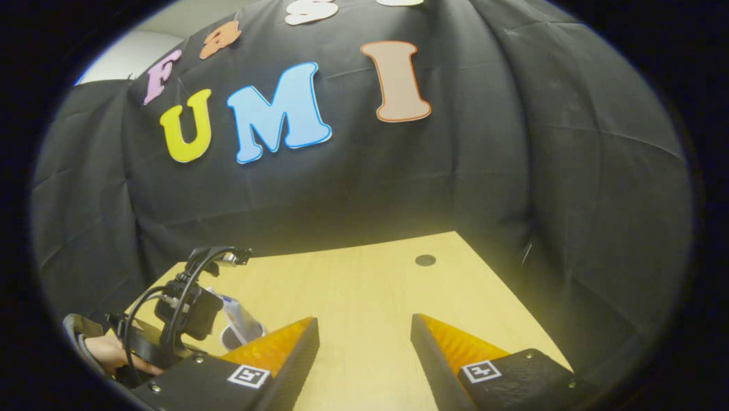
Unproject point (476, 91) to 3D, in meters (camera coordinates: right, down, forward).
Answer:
(0.320, -0.381, 0.506)

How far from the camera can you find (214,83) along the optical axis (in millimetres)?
579

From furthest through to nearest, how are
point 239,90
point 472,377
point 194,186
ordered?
1. point 194,186
2. point 239,90
3. point 472,377

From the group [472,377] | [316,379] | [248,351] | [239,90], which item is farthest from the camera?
[239,90]

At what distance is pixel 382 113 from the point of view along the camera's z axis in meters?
0.57

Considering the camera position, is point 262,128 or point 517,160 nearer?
point 517,160

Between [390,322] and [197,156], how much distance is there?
2.943ft

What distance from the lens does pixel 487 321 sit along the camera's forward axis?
306 millimetres

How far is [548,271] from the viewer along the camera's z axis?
468 millimetres

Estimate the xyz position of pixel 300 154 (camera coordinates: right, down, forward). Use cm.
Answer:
(-18.9, -17.6, 63.9)

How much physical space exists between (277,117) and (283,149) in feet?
0.40

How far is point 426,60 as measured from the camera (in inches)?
20.02

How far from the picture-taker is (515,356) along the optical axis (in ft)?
0.20

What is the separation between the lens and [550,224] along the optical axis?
1.514ft

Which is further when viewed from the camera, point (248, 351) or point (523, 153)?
point (523, 153)

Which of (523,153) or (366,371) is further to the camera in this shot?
(523,153)

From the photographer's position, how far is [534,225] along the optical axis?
0.55m

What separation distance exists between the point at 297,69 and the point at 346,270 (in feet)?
2.27

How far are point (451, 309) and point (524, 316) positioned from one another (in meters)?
0.15

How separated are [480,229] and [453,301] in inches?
13.44

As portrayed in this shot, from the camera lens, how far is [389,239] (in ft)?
2.34

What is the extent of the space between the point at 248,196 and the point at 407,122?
580 mm

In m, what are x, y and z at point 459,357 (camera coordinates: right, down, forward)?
(0.048, 0.083, 0.078)
